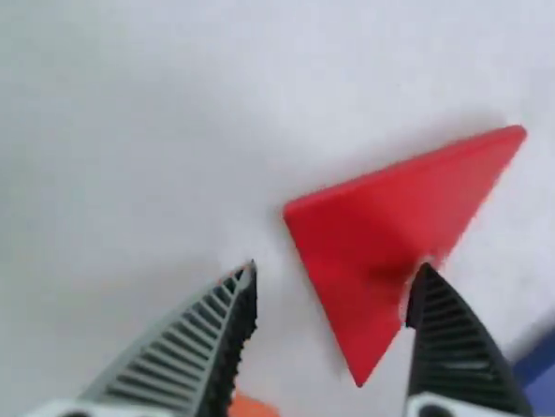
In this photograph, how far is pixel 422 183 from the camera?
0.383 ft

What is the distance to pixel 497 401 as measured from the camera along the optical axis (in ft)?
0.257

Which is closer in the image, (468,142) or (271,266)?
(468,142)

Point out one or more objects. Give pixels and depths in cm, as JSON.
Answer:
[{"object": "red triangle", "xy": [392, 230], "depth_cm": 12.3}]

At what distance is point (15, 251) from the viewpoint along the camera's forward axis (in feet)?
0.467

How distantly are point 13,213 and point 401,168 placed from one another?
0.122 meters

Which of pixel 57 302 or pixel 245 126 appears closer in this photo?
pixel 245 126

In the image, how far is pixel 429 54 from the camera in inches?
4.56

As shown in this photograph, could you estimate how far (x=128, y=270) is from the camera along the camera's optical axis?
0.471 feet

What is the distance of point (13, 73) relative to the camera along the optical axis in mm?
121

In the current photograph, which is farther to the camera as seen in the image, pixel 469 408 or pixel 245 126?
pixel 245 126

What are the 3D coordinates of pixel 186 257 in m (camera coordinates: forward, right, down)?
(0.141, -0.030, 0.016)

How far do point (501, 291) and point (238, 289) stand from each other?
9.0cm

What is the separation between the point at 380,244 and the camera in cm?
12.5

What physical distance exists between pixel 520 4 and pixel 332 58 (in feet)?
0.166

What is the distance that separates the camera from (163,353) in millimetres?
89

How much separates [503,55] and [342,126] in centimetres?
4.8

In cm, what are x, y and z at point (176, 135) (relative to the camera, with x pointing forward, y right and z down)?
(12.6, -3.0, -2.2)
